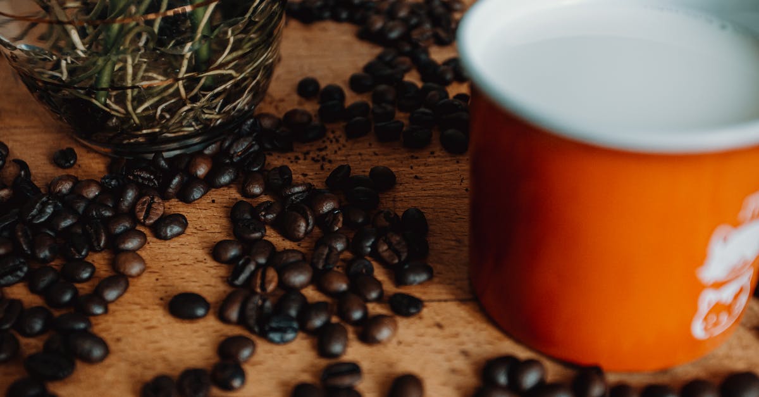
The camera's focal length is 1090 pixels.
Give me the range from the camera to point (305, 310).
26.6 cm
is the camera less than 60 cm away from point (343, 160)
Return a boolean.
True
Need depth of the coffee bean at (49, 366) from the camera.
25.2 cm
